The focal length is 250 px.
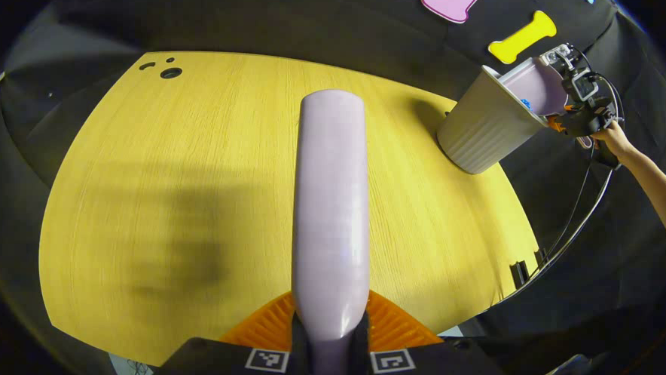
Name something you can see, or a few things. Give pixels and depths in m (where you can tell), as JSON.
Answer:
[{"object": "grey ribbed garbage bin", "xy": [486, 124], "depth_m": 0.430}, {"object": "lilac dustpan", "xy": [535, 87]}, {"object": "yellow desktop", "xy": [162, 207], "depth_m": 0.261}, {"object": "pale lilac broom", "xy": [330, 207], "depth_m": 0.113}, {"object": "cable", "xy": [587, 219]}, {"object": "black cloth wall", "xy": [297, 19], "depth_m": 0.418}]

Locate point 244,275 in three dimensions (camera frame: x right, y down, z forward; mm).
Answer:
(-105, 121, 258)

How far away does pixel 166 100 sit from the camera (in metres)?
0.35

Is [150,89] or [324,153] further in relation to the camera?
[150,89]

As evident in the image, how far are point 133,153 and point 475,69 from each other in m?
0.89

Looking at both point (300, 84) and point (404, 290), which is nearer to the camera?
point (404, 290)

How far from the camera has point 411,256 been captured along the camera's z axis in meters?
0.35

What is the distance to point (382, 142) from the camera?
47.6 centimetres

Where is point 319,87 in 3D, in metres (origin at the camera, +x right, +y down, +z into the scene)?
(-0.031, -0.262, 0.510)

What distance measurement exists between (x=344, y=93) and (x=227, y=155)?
0.867 ft

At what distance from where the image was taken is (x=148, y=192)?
0.860 feet

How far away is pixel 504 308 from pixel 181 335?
122.8 cm

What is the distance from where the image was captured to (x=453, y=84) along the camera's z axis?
661 millimetres

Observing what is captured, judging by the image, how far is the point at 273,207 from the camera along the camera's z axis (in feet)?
1.06

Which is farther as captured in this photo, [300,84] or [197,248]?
[300,84]

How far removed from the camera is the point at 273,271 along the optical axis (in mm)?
274

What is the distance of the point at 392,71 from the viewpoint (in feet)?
2.02

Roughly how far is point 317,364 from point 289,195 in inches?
10.74
